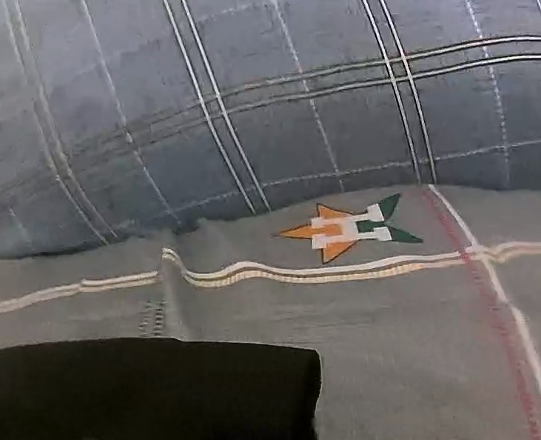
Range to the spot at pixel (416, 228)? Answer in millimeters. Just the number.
315
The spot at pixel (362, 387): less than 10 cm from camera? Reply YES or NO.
NO
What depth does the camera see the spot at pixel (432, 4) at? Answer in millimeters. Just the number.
336
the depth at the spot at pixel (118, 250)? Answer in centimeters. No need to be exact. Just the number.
39
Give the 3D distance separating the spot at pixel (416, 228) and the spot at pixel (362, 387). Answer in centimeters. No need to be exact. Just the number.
15
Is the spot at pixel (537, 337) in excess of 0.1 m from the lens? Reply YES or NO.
YES
